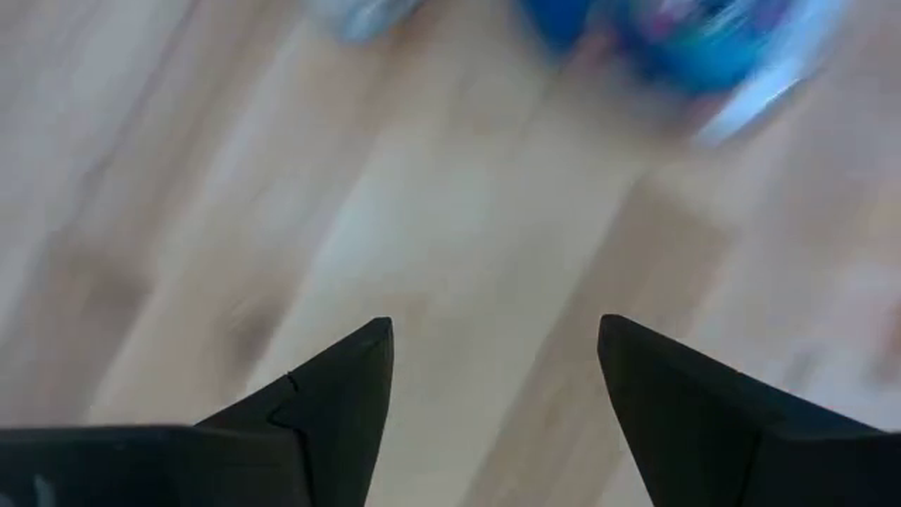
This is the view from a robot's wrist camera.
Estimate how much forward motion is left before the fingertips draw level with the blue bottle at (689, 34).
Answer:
About 71mm, forward only.
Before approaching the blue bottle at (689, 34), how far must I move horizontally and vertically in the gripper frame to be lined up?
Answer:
Move 68mm right and 74mm up.
